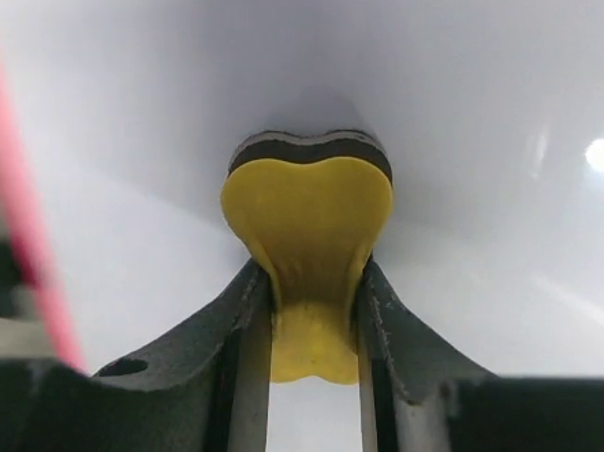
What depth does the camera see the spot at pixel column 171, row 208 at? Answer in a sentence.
The spot at pixel column 171, row 208 has a depth from the camera of 14.5 centimetres.
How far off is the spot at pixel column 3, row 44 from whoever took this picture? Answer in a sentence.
Looking through the camera, the spot at pixel column 3, row 44 is about 12.6 centimetres away.
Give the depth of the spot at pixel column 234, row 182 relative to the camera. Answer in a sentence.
The spot at pixel column 234, row 182 lies at roughly 11.8 centimetres from the camera.
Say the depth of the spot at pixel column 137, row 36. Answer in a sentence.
The camera is separated from the spot at pixel column 137, row 36 by 12.0 centimetres.
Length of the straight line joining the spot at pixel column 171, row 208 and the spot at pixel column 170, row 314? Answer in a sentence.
The distance separating the spot at pixel column 171, row 208 and the spot at pixel column 170, row 314 is roughly 3.9 centimetres.
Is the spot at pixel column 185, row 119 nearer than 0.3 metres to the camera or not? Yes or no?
yes
